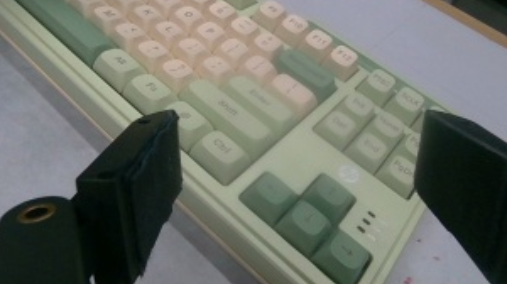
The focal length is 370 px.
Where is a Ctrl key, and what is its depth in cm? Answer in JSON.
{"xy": [218, 154], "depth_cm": 15.8}
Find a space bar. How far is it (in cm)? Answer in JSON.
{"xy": [75, 31], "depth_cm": 18.8}
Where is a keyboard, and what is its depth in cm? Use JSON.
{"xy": [147, 29], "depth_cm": 20.8}
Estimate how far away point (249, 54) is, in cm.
21.1
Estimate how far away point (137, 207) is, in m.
0.073
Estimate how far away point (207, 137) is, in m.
0.162
